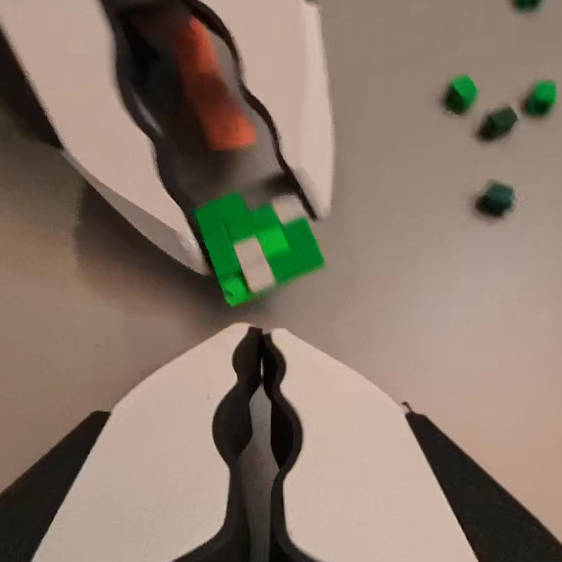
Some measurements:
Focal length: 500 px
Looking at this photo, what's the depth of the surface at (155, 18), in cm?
19.5 centimeters

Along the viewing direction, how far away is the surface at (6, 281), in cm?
18.0 centimeters

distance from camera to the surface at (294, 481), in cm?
7.6 centimeters

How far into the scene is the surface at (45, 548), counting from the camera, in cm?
6.2 centimeters

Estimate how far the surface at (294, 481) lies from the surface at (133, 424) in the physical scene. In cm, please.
3.2 centimeters

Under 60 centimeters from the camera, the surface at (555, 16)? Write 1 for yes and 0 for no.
1

